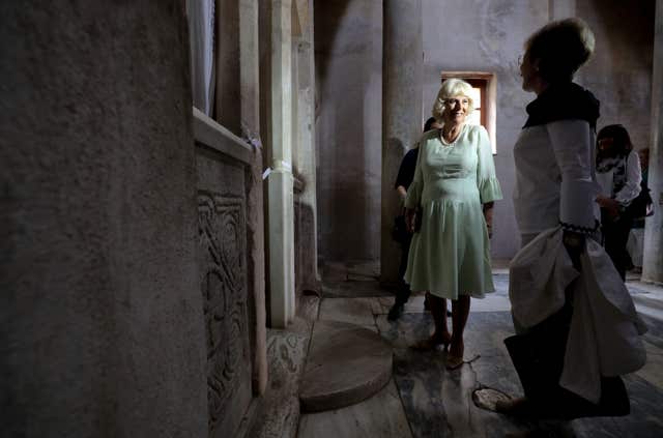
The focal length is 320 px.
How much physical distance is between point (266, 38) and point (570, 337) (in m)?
2.37

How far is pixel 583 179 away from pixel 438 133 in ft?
3.39

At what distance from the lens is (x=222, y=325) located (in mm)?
1146

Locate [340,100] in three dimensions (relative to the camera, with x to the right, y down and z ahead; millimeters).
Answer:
(157, -2103, 5785)

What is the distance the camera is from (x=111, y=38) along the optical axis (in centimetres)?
41

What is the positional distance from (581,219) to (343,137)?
489 centimetres

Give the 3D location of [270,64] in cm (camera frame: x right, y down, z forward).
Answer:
(-42, -107, 225)

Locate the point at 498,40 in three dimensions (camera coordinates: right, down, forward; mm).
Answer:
(2992, -3186, 5809)

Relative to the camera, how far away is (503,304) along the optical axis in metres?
3.36

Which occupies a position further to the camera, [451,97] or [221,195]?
[451,97]

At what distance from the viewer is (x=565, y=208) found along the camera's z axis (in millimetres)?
1232

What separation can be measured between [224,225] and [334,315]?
84.0 inches

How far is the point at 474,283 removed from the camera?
1.89 m

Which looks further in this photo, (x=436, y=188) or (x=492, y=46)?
(x=492, y=46)

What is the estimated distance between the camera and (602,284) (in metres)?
1.18

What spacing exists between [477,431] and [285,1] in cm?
281

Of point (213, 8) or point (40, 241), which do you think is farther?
point (213, 8)

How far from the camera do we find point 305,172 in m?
3.52

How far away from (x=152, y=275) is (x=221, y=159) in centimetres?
72

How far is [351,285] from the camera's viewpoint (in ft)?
13.8

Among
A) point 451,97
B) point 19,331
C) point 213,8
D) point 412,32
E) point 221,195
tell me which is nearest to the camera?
point 19,331

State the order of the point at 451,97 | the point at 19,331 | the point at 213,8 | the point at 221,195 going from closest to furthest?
the point at 19,331
the point at 221,195
the point at 213,8
the point at 451,97

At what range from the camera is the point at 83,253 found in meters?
0.38
